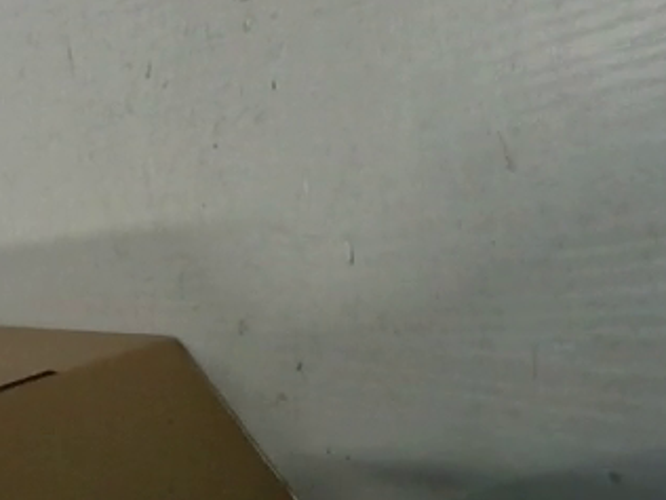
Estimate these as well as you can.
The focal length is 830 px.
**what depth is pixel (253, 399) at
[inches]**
That's 7.1 in.

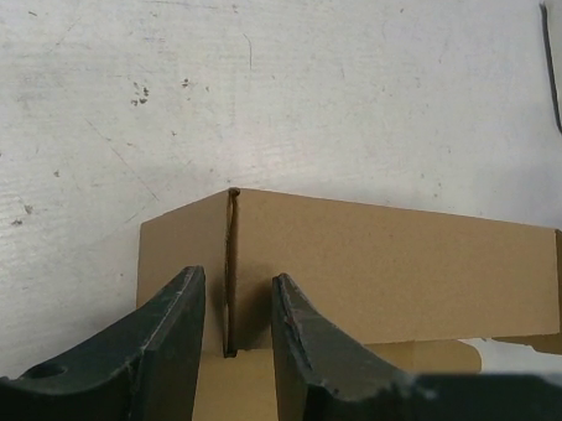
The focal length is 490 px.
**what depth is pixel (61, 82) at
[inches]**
That's 8.4 in.

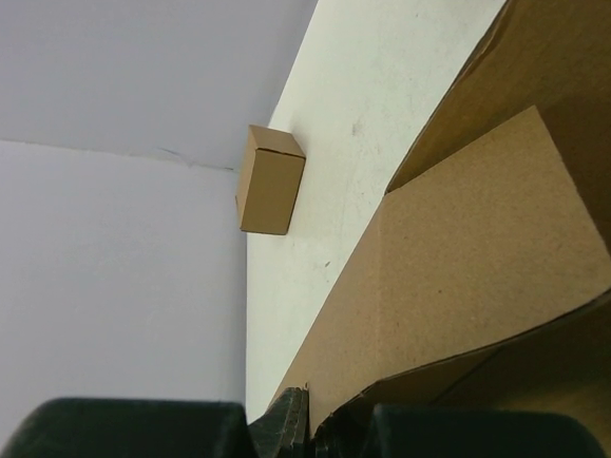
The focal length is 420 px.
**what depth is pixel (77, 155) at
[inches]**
That's 33.0 in.

